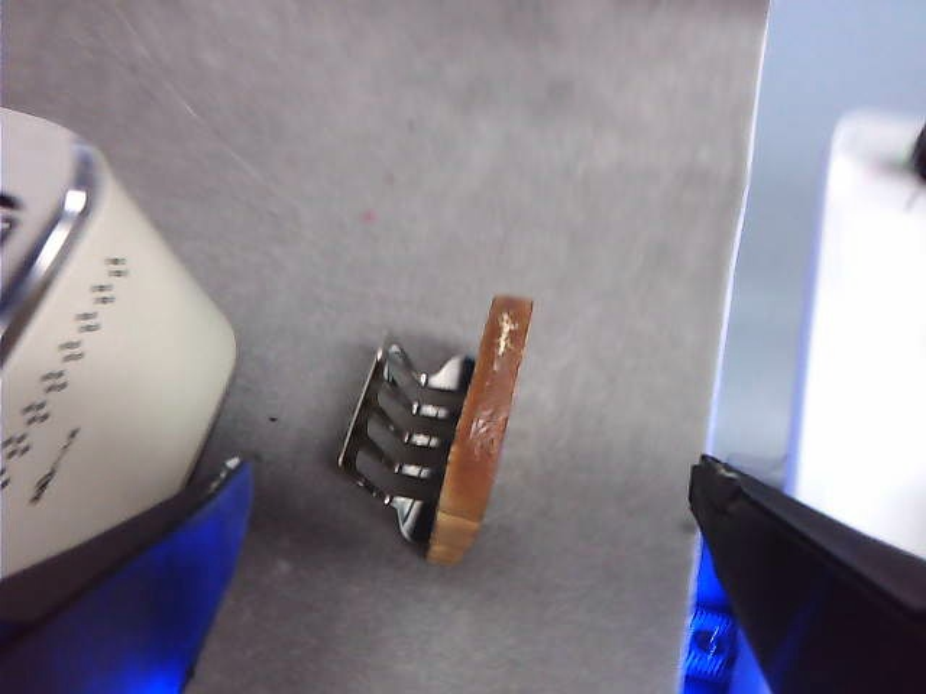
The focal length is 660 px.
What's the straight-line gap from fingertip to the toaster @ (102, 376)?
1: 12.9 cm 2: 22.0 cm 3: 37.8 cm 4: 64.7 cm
2

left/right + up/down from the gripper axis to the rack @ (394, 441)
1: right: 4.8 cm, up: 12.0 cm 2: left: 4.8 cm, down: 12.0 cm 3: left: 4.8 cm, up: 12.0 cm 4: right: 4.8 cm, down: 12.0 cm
2

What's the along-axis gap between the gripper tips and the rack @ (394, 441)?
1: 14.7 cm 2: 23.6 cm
2

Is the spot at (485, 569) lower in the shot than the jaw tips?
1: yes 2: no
1

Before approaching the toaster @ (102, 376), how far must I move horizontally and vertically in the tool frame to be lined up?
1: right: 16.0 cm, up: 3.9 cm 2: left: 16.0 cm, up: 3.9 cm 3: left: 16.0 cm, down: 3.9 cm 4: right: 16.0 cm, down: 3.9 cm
3

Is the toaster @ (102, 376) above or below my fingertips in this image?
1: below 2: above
2

